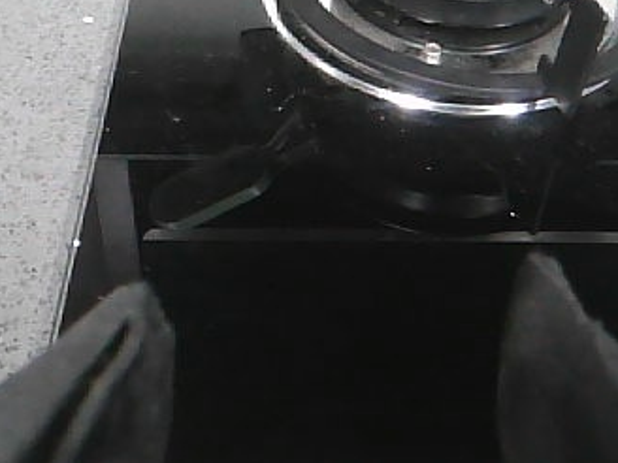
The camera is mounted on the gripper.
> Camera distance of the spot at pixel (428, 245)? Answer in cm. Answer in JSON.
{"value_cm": 32.6}
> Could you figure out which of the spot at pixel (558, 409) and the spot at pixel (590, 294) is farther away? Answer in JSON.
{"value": "spot at pixel (590, 294)"}
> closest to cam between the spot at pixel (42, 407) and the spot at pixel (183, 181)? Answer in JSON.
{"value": "spot at pixel (42, 407)"}
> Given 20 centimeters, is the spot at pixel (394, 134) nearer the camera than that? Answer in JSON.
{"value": false}
